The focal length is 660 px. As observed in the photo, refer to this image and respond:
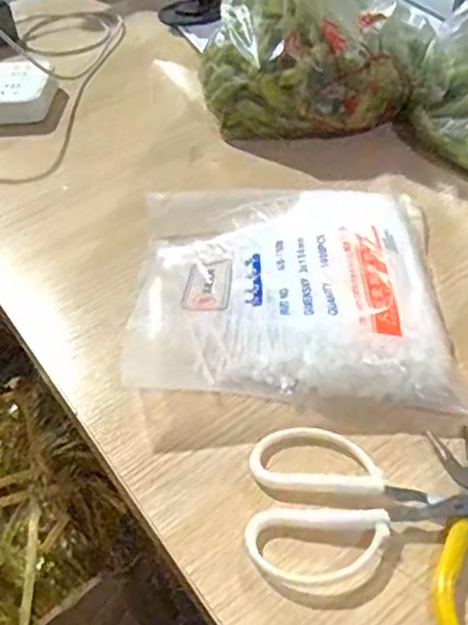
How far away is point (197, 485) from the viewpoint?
0.377 metres

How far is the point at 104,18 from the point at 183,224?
48.8 centimetres

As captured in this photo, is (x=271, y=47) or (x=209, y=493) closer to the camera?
(x=209, y=493)

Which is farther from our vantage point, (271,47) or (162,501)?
(271,47)

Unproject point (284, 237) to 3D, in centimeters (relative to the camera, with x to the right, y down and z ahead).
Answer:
(3.6, -5.4, 47.3)

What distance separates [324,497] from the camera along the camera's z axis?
0.363 meters

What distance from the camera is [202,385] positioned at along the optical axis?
0.420m

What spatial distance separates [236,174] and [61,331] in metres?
0.225

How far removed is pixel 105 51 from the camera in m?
0.769

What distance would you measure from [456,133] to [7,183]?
0.399 m

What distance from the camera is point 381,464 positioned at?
37.9 cm

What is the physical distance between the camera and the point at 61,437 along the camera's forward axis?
0.808 metres

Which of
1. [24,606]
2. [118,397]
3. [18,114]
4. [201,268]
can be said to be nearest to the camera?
[118,397]

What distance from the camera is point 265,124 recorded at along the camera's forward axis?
58.5 centimetres

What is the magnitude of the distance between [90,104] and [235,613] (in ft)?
1.741

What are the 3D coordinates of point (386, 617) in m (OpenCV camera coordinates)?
(0.070, 0.141, 0.327)

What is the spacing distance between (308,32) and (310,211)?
178mm

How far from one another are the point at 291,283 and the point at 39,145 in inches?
13.09

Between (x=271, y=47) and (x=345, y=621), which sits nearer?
(x=345, y=621)

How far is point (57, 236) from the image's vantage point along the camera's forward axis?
0.532m

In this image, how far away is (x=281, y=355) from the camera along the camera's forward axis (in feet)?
1.354

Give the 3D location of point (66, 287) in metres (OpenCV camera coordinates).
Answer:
(-0.125, -0.019, 0.484)

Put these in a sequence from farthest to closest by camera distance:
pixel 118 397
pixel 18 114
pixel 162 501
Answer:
pixel 18 114, pixel 118 397, pixel 162 501
